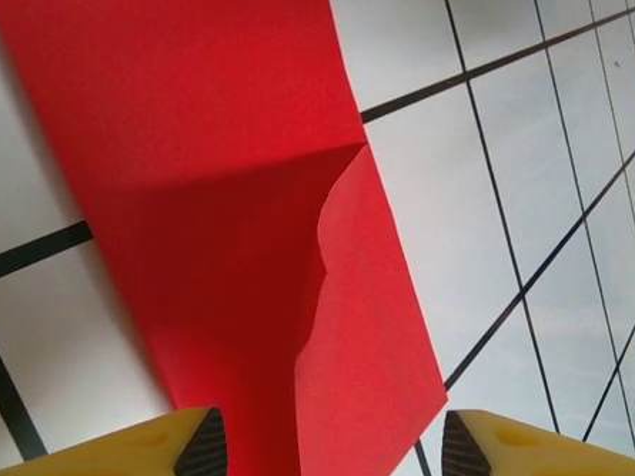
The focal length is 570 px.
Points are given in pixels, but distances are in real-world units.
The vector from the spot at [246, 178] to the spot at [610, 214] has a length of 30 cm.
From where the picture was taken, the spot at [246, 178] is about 14 cm away.
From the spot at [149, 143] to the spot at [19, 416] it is 6 cm.
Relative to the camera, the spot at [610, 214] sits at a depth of 36 cm.
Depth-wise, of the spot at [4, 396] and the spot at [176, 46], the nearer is the spot at [4, 396].
